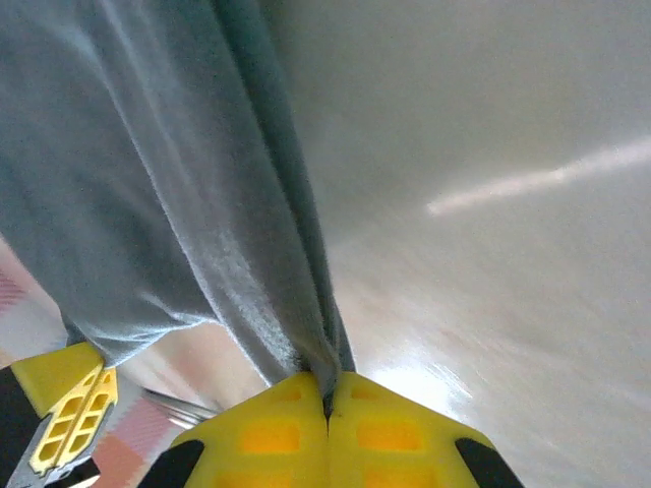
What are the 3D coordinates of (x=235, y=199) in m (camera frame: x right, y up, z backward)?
(-0.023, 0.012, -0.106)

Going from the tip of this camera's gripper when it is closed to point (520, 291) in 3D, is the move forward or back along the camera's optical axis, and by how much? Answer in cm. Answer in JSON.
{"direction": "forward", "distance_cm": 2.3}

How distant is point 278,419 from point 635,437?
0.443ft

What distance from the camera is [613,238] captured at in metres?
0.092

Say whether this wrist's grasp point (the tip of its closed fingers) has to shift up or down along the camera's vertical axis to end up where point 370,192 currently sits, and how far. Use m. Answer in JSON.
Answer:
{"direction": "up", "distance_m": 0.051}

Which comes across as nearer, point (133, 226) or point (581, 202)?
point (581, 202)

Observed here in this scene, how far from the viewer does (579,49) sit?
0.071 m

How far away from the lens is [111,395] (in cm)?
23.4

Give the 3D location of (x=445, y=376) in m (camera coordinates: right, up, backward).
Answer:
(0.052, -0.055, -0.168)

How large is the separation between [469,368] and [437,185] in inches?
3.37

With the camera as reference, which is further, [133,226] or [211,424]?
[133,226]

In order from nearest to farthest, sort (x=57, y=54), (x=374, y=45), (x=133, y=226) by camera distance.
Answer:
(x=374, y=45)
(x=57, y=54)
(x=133, y=226)

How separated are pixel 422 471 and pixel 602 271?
7.4 cm

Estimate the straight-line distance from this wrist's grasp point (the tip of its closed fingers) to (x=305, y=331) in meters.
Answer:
0.017

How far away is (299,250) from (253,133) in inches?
1.25

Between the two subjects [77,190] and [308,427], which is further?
[77,190]

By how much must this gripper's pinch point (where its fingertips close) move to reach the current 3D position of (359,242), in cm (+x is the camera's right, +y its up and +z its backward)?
(1.2, 3.6, -4.4)

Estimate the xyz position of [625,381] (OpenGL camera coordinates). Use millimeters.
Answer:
(92, -41, -119)

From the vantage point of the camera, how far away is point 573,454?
16.0 centimetres

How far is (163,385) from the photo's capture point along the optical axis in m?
0.539

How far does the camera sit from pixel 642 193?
0.082 metres

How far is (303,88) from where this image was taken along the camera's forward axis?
0.105m

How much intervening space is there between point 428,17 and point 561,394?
0.428ft

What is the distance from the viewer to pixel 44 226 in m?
0.212

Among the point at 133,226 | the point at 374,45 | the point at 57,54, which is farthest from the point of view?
the point at 133,226

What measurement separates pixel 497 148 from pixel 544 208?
0.063ft

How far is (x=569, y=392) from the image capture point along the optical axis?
5.34 inches
